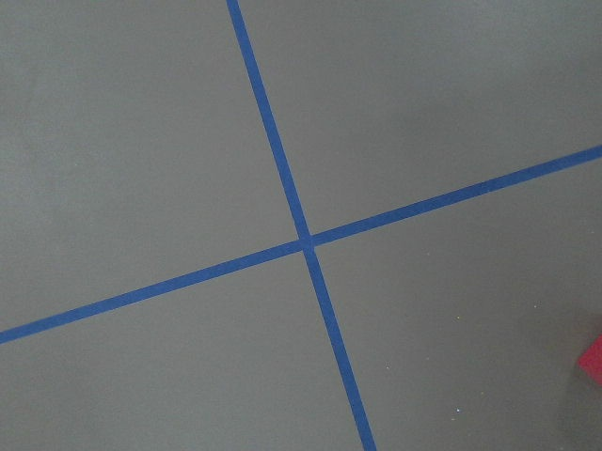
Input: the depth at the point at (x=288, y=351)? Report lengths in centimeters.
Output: 37.3 cm
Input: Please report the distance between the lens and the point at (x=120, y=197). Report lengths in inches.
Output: 15.5 in
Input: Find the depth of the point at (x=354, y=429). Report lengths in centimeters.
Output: 36.4 cm
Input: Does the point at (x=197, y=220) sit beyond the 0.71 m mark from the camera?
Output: No
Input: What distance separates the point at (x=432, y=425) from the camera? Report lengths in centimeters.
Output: 36.1 cm
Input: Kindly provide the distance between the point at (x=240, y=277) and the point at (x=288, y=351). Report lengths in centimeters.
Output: 7.6 cm
